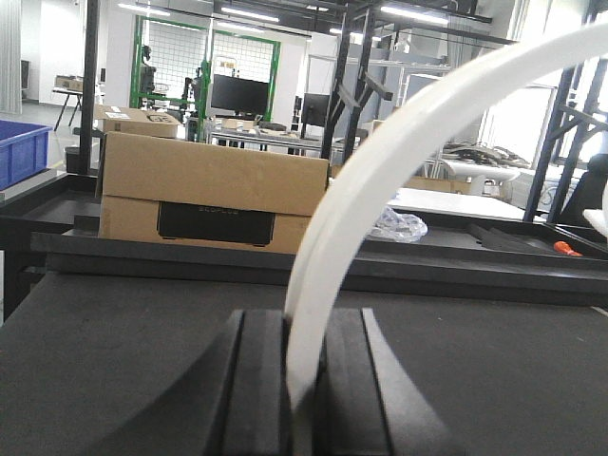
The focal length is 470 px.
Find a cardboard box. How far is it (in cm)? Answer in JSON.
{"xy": [172, 192], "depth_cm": 93.1}
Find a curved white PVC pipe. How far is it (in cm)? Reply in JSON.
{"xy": [444, 108], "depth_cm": 8.2}
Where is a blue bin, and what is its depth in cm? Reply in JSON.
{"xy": [24, 142], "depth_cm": 147.2}
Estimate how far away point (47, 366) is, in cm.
64.5
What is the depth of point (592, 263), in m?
1.443
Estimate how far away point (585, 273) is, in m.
1.390
